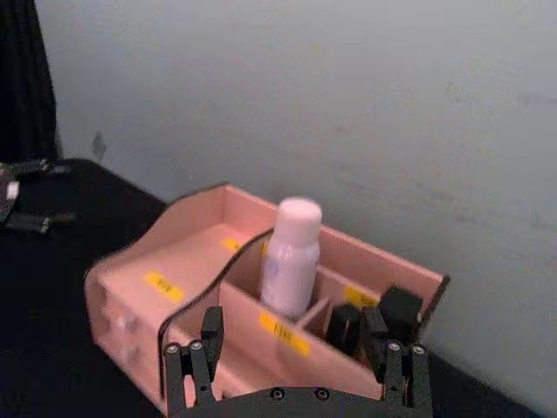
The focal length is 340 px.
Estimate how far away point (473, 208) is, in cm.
34.4
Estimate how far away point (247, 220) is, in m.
0.427
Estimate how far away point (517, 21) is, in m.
0.283
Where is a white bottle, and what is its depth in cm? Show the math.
Location: (292, 250)
Edges: (280, 314), (303, 198)
Size in pixels = √((303 - 280)² + (314 - 198)²) = 118 px
Physical size ≈ 9.9 cm
Depth = focal length × physical size / size in pixels = 340 × 9.9 / 118 = 28.5 cm
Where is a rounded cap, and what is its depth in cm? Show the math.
Location: (298, 215)
Edges: (294, 244), (302, 198)
Size in pixels = √((302 - 294)² + (244 - 198)²) = 47 px
Physical size ≈ 3.8 cm
Depth = focal length × physical size / size in pixels = 340 × 3.8 / 47 = 27.5 cm
